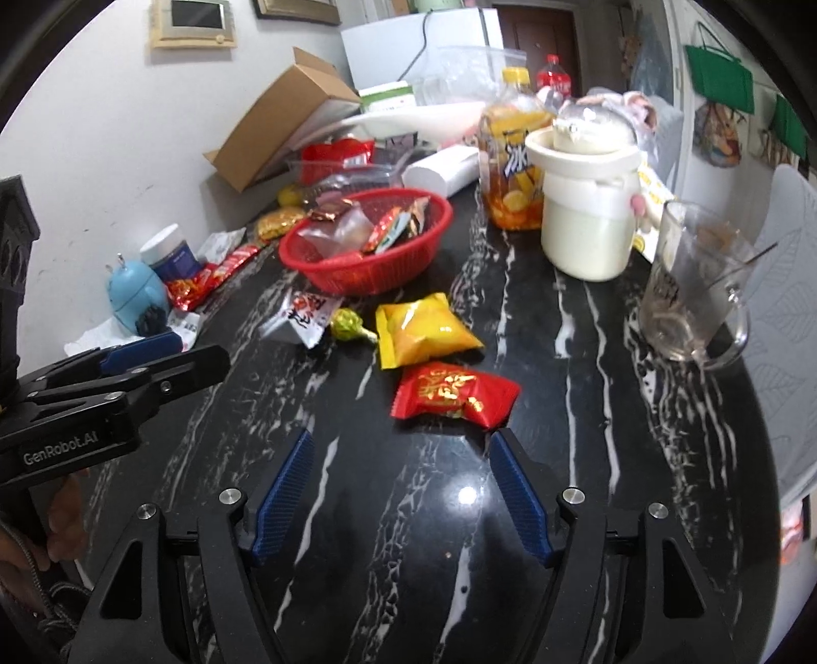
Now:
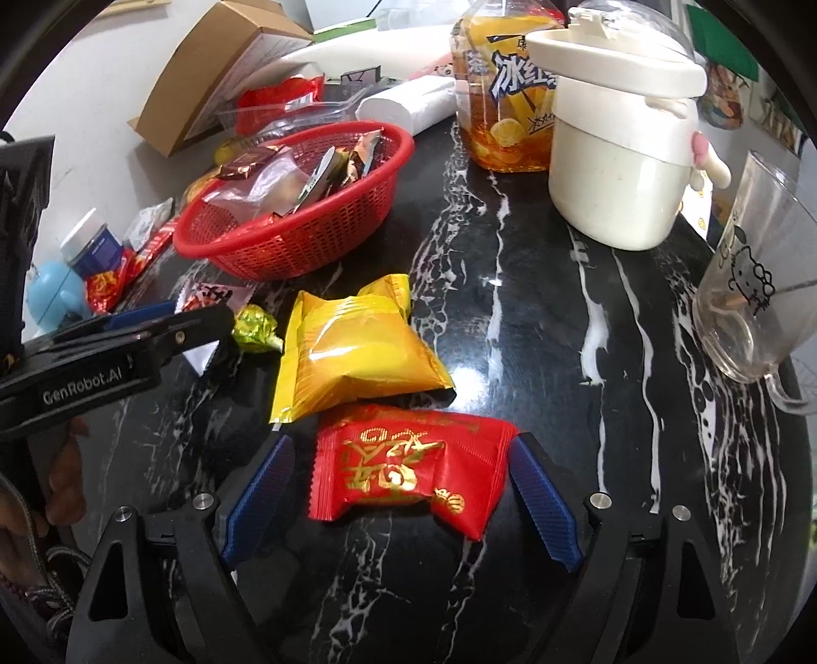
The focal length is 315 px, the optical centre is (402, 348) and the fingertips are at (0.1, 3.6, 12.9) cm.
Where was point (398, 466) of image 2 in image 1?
[450, 386]
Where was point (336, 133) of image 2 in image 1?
[393, 195]
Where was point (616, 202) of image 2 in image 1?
[581, 250]
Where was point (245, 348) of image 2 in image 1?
[340, 335]
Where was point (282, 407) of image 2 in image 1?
[388, 361]
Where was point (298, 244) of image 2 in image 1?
[377, 274]
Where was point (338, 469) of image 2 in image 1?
[413, 389]
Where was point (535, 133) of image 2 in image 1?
[535, 200]
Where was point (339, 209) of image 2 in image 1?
[407, 253]
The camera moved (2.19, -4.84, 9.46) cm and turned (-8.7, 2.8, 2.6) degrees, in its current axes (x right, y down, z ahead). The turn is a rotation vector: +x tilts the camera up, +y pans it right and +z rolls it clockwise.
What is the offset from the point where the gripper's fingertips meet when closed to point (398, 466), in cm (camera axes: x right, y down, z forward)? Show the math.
Match in image 1: (450, 386)
Lens distortion: small
Corrected for the turn = (450, 386) rotated by (8.7, -2.8, -2.6) degrees = (435, 336)
Parallax in y = 336 - 466 = -130 px
Pixels from centre = 336 - 348 = -12 px
Depth = (focal length * move down - pixels from centre * move ahead) / parallax = (315 * (-4.84) - (-12) * 9.46) / (-130) = (-1524.6 - (-113.52)) / (-130) = -1411.08 / (-130) = 10.9 cm
Right of the camera: about -0.1 cm
Down from the camera: about 4.3 cm
From the fingertips = (right, down, depth) - fingertips = (-0.1, 4.3, 10.9) - (0.1, 3.6, 12.9) = (-0.2, 0.7, -2.0) cm
If I closed now, would that point be between the fingertips? yes
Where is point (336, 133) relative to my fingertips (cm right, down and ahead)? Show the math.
Match in image 1: (393, 195)
Lens distortion: too large to triangulate
Depth by eye: about 22.5 cm
Right of the camera: about -5.7 cm
Down from the camera: about -18.9 cm
From the fingertips = (right, down, depth) - fingertips = (-5.7, -18.9, 22.5) - (0.1, 3.6, 12.9) = (-5.8, -22.5, 9.6) cm
If I closed now, would that point be between the fingertips? no
